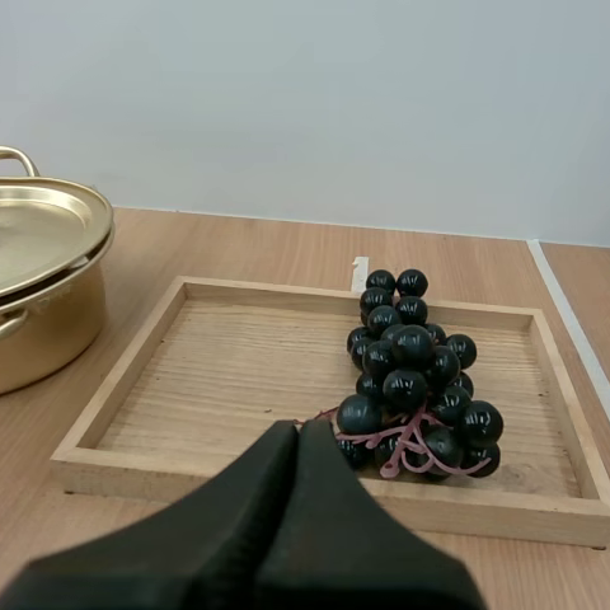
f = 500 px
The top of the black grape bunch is 7.0cm above the work surface.
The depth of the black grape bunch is 22.8cm.
